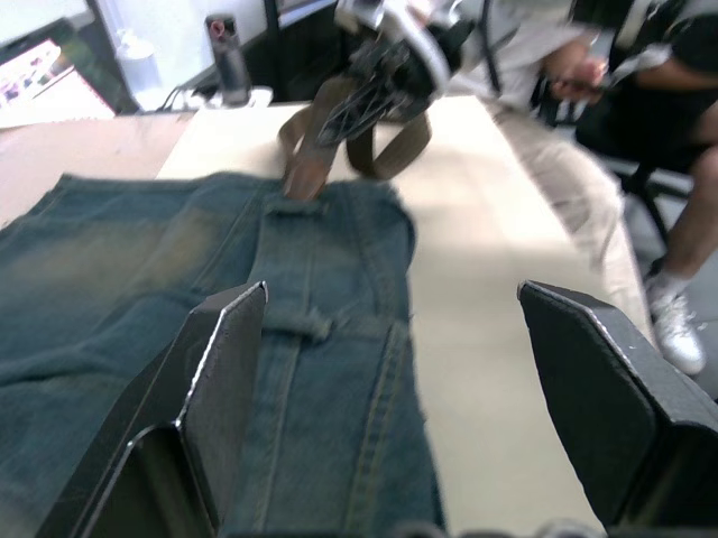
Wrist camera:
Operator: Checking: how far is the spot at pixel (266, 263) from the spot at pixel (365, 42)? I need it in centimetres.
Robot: 17.3 centimetres
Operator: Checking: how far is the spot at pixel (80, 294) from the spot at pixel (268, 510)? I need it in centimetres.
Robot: 22.2 centimetres
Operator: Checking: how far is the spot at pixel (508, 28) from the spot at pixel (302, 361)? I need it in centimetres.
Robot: 29.7 centimetres
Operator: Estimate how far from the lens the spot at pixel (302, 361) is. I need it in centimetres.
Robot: 23.9 centimetres
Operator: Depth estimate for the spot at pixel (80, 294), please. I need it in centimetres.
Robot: 32.0 centimetres
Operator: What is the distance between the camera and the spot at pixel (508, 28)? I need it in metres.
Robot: 0.340 metres
